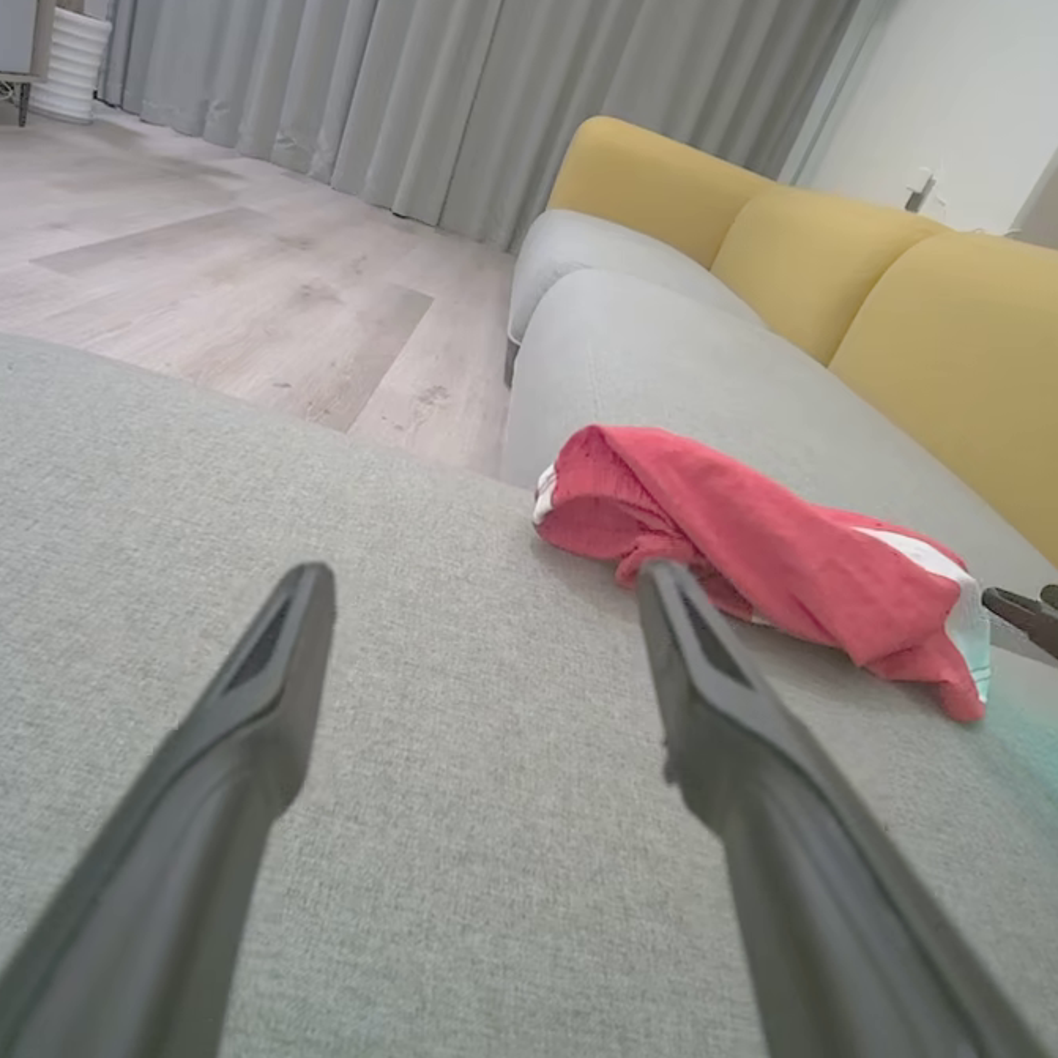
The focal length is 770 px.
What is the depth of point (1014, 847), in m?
0.28
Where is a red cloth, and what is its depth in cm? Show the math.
Location: (651, 495)
Endpoints: (554, 472), (945, 628)
Size in the image = √((945 - 554)² + (628 - 472)²) = 421 px
Real size ≈ 19.0 cm
Distance from the camera = focal length · real size / size in the image = 770 · 19.0 / 421 = 34.8 cm
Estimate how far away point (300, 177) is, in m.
3.43
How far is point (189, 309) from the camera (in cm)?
155.7
